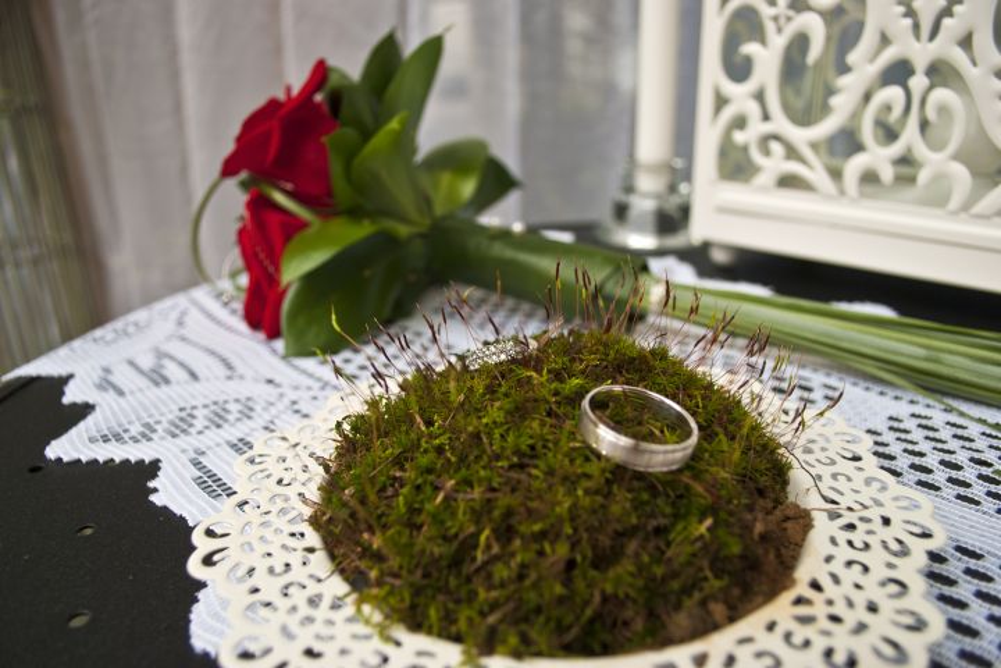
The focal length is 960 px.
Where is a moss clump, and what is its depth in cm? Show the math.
Pixel: (554, 507)
Opposite edges: (320, 498), (808, 523)
Size in pixels = sqrt((808 - 320)^2 + (523 - 498)^2) = 489 px
Physical size: about 9.5 cm
Depth = focal length * physical size / size in pixels = 960 * 9.5 / 489 = 18.7 cm
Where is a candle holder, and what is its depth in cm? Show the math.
Pixel: (649, 209)
Opposite edges: (624, 248), (681, 159)
Size in pixels = sqrt((681 - 624)^2 + (248 - 159)^2) = 106 px
Physical size: about 4.3 cm
Depth = focal length * physical size / size in pixels = 960 * 4.3 / 106 = 38.9 cm
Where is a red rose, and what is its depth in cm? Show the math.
Pixel: (264, 259)
Opposite edges: (264, 196), (264, 333)
Size in pixels = 333 - 196 = 137 px
Physical size: about 4.4 cm
Depth = focal length * physical size / size in pixels = 960 * 4.4 / 137 = 30.8 cm
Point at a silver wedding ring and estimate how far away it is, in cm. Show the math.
Pixel: (631, 446)
Opposite edges: (580, 415), (694, 447)
Size in pixels = sqrt((694 - 580)^2 + (447 - 415)^2) = 118 px
Physical size: about 2.3 cm
Depth = focal length * physical size / size in pixels = 960 * 2.3 / 118 = 18.7 cm
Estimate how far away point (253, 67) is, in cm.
49.8
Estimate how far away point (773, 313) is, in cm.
29.4
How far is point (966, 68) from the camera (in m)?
0.28
